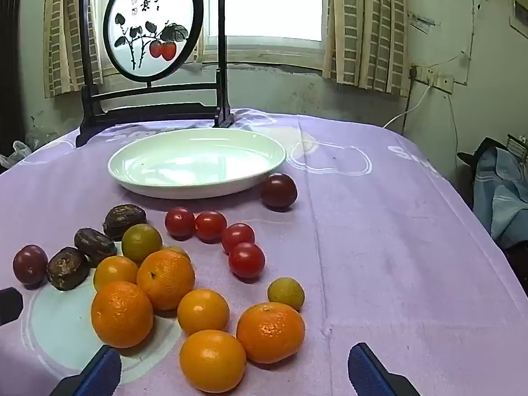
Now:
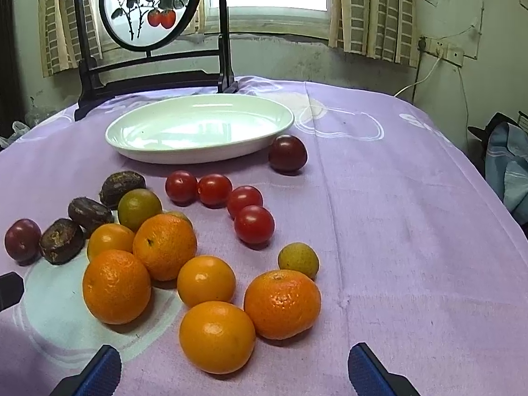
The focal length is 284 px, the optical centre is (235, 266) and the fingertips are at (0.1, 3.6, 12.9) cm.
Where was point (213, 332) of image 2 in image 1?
[210, 356]
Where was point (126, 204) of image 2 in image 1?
[129, 238]
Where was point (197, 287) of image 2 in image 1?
[195, 316]
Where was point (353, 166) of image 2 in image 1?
[341, 201]
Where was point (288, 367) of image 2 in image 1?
[275, 388]
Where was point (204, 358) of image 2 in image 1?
[201, 379]
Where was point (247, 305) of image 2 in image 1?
[239, 333]
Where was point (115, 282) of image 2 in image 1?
[123, 310]
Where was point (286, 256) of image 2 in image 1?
[275, 289]
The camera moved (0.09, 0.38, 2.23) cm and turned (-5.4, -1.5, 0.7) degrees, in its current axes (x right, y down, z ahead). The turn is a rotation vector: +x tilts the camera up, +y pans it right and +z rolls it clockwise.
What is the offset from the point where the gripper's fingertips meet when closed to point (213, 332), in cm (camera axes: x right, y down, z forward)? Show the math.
Match in image 1: (210, 356)
Lens distortion: small
With the camera's turn undone = (210, 356) rotated by (5.4, 1.5, -0.7) degrees = (219, 327)
Shift in x = 219 − 213 = 6 px, too small to triangulate
Depth by eye ≈ 13.2 cm
Right of the camera = (x − centre x) × depth ÷ focal length = (213 − 235) × 13.2 ÷ 284 = -1.0 cm
Down from the camera = (y − centre y) × depth ÷ focal length = (332 − 266) × 13.2 ÷ 284 = 3.1 cm
From the fingertips = (right, down, depth) − fingertips = (-1.0, 3.1, 13.2) − (0.1, 3.6, 12.9) = (-1.1, -0.5, 0.3) cm
Between the fingers? yes
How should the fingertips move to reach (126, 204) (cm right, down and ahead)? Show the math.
Match in image 1: (129, 238)
Lens distortion: too large to triangulate
Depth by eye ≈ 21.0 cm
Right of the camera ≈ -8.7 cm
Down from the camera ≈ -4.9 cm
From the fingertips = (right, down, depth) − fingertips = (-8.7, -4.9, 21.0) − (0.1, 3.6, 12.9) = (-8.8, -8.5, 8.1) cm
Between the fingers? no
